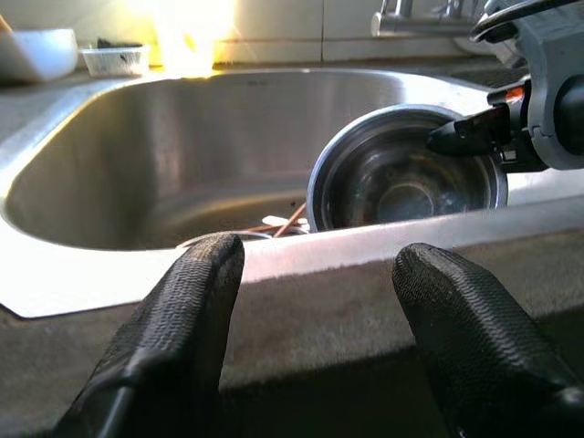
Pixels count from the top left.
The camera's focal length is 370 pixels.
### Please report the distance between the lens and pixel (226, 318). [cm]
I'd say 9.3cm.

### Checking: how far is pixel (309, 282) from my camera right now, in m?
I'd say 0.126m.

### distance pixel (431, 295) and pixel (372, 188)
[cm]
It comes to 27.2cm.

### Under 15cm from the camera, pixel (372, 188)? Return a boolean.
false

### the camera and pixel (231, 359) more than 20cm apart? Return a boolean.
false

